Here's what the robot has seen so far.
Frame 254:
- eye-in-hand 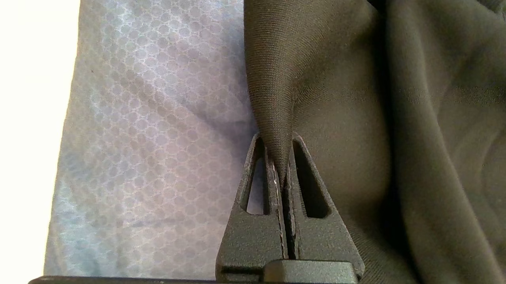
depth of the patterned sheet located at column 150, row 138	14 cm
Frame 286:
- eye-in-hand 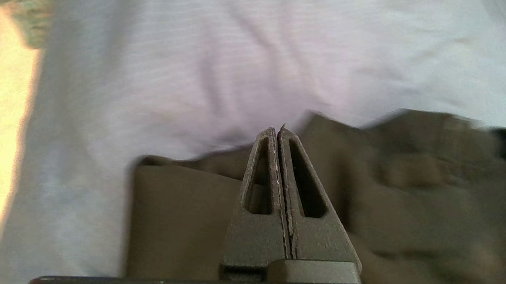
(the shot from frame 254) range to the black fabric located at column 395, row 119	15 cm
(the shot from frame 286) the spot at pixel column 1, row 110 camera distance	19 cm
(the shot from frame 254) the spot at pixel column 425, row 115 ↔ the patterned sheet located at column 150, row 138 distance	15 cm
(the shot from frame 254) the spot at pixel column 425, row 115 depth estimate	14 cm
